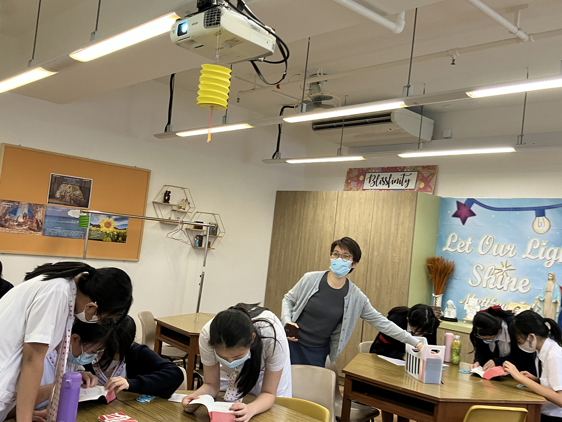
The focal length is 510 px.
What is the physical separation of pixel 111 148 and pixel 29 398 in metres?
5.01

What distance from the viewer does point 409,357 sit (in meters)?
3.51

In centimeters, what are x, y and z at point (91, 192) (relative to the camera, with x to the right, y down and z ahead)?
(-228, -23, 628)

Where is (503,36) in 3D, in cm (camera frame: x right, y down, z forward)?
(188, -147, 423)

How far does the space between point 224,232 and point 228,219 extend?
200 mm

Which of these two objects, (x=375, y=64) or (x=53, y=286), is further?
(x=375, y=64)

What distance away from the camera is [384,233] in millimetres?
6364

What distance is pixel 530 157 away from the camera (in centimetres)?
568

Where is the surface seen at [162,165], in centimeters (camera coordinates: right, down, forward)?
(-157, -61, 689)

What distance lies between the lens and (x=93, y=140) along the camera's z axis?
20.7ft

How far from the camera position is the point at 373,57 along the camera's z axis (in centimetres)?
496

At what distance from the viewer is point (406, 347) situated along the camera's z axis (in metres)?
3.60

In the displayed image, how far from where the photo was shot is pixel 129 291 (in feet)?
6.44

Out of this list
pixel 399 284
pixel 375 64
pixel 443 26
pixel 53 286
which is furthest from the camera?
pixel 399 284

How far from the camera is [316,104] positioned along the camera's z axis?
5703mm

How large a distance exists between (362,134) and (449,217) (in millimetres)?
1521

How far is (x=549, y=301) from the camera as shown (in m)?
5.25

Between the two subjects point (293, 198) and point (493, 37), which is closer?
point (493, 37)

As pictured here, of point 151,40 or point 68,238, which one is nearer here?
point 151,40

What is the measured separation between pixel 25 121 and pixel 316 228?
382 cm

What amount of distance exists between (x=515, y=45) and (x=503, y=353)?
2.56m

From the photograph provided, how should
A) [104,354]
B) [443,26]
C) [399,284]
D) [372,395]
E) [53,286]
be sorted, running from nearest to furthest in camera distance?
[53,286]
[104,354]
[372,395]
[443,26]
[399,284]

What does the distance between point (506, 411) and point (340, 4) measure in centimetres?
248
